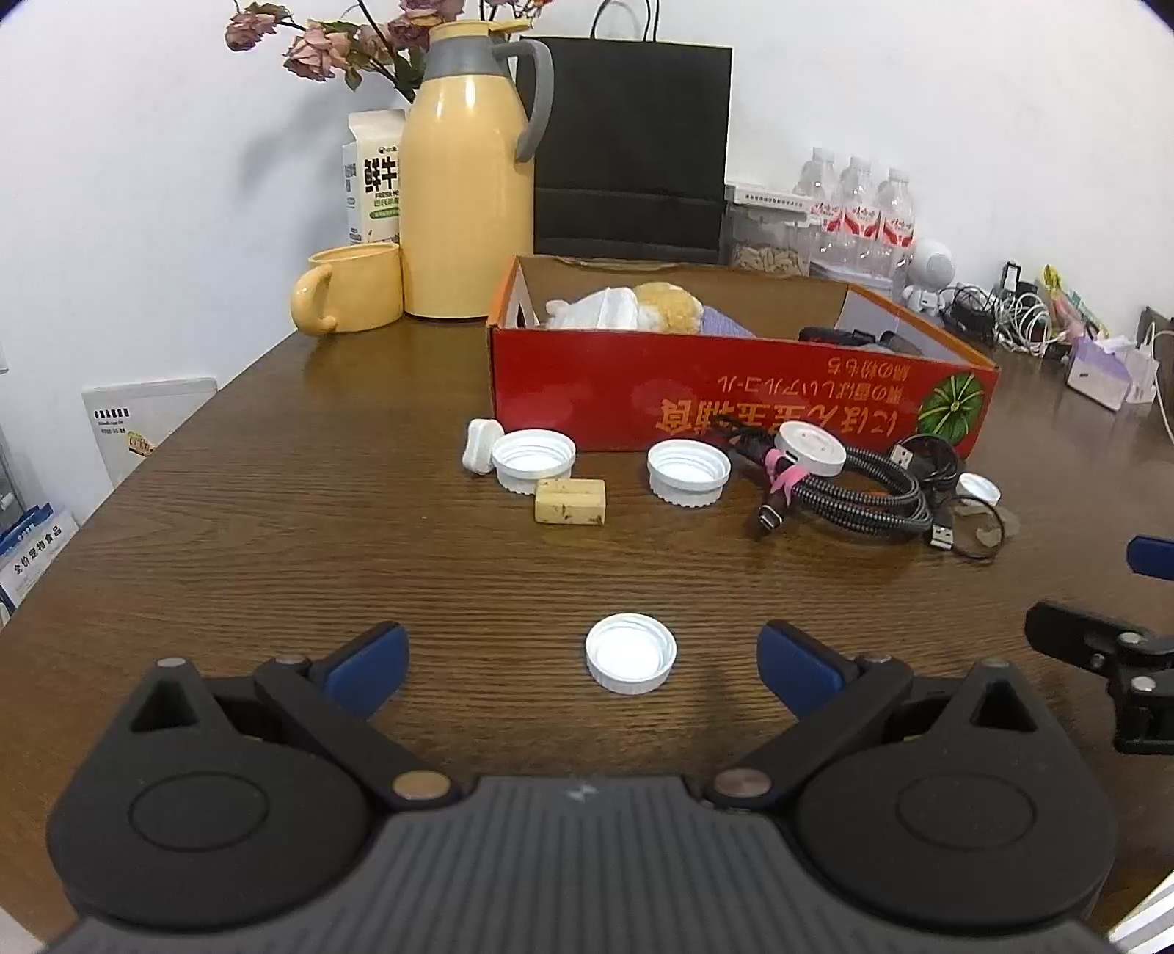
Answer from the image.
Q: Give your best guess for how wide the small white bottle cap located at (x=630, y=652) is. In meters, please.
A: 0.031 meters
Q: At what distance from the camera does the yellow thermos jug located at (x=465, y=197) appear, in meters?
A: 0.448 meters
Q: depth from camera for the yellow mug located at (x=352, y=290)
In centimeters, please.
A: 46.4 centimeters
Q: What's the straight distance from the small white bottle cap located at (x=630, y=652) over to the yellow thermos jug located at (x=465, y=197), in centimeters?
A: 44.1 centimeters
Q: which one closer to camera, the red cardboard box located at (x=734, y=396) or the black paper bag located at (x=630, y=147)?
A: the red cardboard box
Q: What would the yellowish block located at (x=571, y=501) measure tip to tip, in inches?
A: 1.2 inches
